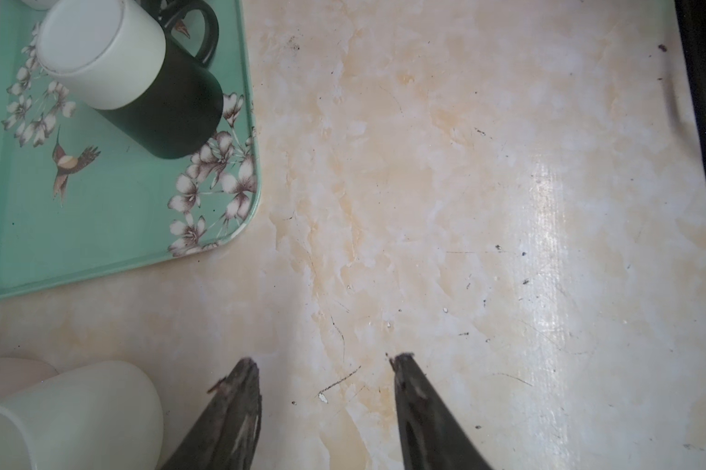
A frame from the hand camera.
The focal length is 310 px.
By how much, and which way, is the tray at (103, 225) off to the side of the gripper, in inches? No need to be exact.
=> Centering the tool tip on the tray at (103, 225) calls for a sideways translation of 8 inches to the left.
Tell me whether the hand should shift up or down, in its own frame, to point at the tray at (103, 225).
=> In the gripper frame, pointing straight at the tray at (103, 225) requires the gripper to move down.
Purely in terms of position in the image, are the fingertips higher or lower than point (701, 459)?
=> In the image, the fingertips appear higher than point (701, 459).
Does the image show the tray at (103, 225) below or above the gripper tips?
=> In the image, the tray at (103, 225) is above the gripper tips.
